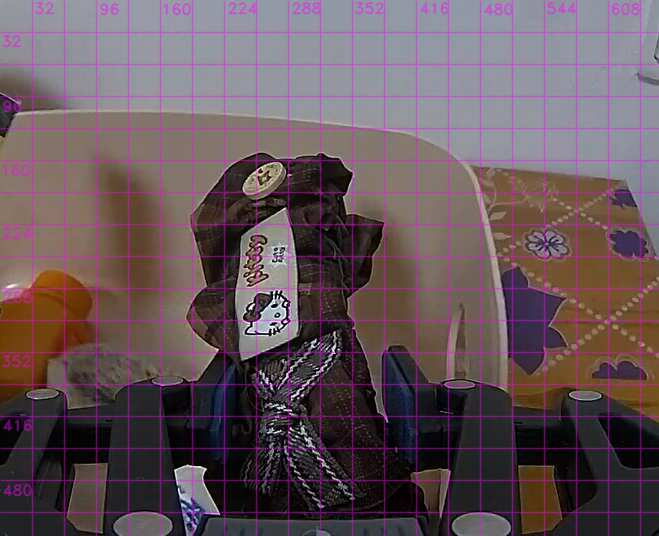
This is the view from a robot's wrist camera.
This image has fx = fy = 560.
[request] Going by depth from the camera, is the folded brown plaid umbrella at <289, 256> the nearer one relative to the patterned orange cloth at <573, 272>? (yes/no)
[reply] yes
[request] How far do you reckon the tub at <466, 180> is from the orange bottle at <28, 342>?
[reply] Roughly 20.7 cm.
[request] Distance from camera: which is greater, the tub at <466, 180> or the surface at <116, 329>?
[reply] The surface at <116, 329>, I'd say.
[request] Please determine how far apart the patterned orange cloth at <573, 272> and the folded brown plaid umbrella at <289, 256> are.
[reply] Somewhere around 25.9 cm.
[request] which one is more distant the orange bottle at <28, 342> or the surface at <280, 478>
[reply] I think the orange bottle at <28, 342>.
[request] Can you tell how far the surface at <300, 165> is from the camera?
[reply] Around 15.6 cm.
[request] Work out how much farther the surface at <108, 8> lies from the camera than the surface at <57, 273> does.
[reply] 9.3 cm.
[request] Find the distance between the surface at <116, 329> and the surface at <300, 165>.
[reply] About 19.6 cm, straight-line.
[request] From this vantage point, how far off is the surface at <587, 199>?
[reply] Looks like 39.6 cm.
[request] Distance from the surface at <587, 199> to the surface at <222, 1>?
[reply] 30.4 cm or so.
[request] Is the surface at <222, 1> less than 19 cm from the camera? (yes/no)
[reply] no
